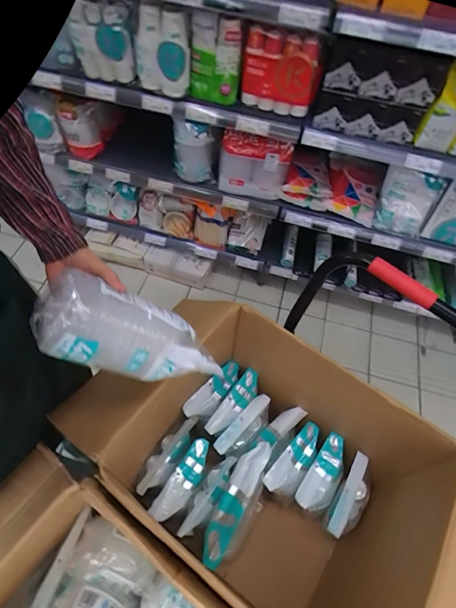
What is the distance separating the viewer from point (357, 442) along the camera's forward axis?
88.3 centimetres

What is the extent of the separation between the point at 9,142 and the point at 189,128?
0.749 m

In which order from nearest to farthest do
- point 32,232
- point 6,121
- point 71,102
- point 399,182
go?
point 6,121
point 32,232
point 399,182
point 71,102

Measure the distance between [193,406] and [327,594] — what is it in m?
0.659

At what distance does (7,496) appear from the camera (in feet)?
2.132

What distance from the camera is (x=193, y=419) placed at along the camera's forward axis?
0.933 metres

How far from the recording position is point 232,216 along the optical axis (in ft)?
4.615

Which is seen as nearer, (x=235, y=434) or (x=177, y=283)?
(x=235, y=434)

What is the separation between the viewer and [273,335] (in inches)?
30.81

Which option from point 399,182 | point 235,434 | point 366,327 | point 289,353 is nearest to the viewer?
point 289,353

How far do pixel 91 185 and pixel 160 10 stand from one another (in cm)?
75.0

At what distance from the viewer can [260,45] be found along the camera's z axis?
89.6cm

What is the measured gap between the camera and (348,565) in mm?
1008

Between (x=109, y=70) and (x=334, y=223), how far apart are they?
801mm

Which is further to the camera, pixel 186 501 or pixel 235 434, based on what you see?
pixel 235 434

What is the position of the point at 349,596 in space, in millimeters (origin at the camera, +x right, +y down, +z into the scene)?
(329, 790, 980)

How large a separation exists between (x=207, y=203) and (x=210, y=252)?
260mm

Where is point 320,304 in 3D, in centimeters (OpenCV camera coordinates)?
(40.5, 0.1, 159.5)

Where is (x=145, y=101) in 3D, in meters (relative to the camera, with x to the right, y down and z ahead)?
(-0.233, -0.569, 1.020)

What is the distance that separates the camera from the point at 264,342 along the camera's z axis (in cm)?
82.4

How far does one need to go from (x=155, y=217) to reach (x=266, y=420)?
92.3 centimetres

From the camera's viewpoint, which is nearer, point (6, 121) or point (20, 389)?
point (6, 121)

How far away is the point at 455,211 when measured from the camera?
1.039 m
